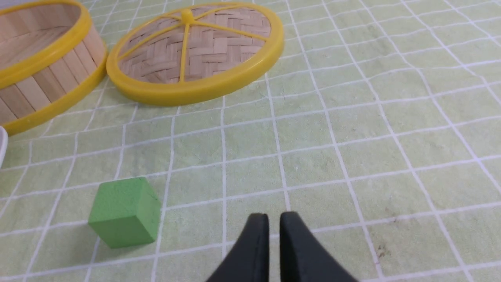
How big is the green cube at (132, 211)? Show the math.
Physical size ≈ 5.2 cm
Edges: (89, 218), (160, 208)
Size in the image = √((160 − 89)² + (218 − 208)²) = 72 px
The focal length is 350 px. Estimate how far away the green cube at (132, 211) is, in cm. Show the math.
Depth = focal length × physical size / size in the image = 350 × 5.2 / 72 = 25.3 cm
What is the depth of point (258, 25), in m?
0.448
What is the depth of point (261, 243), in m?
0.094
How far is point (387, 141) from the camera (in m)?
0.300
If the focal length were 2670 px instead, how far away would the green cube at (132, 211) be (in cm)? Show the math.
Depth = focal length × physical size / size in the image = 2670 × 5.2 / 72 = 192.8 cm
